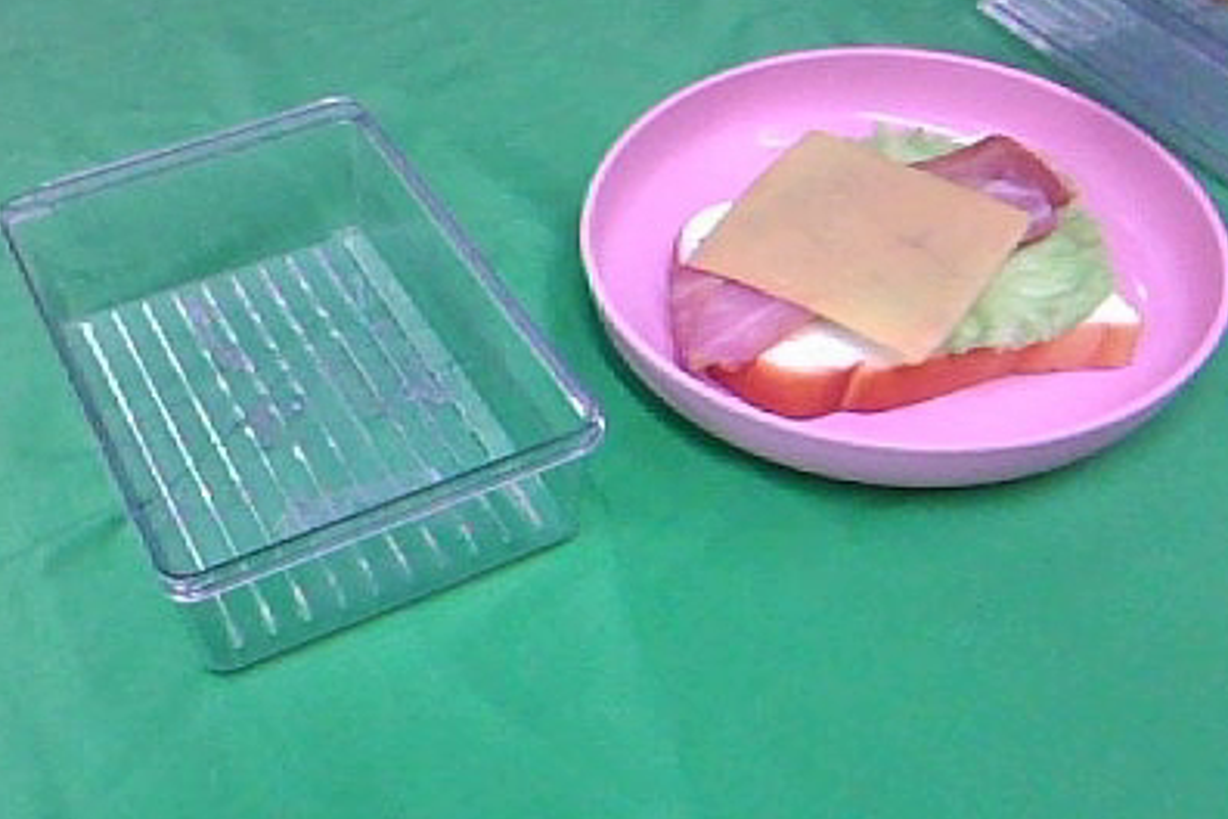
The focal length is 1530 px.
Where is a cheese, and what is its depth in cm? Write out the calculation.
Location: (848, 234)
Edge pixels: (746, 190), (979, 291)
Span in the image = √((979 - 746)² + (291 - 190)²) = 254 px
Real span ≈ 8.6 cm
Depth = focal length · real span / span in the image = 1530 · 8.6 / 254 = 51.8 cm
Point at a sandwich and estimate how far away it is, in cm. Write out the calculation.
Location: (903, 265)
Edge pixels: (672, 303), (1096, 225)
Span in the image = √((1096 - 672)² + (303 - 225)²) = 431 px
Real span ≈ 14.7 cm
Depth = focal length · real span / span in the image = 1530 · 14.7 / 431 = 52.2 cm
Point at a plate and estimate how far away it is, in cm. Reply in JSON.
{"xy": [699, 147], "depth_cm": 56.9}
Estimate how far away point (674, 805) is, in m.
0.408
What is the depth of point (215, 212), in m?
0.542
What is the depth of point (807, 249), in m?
0.505
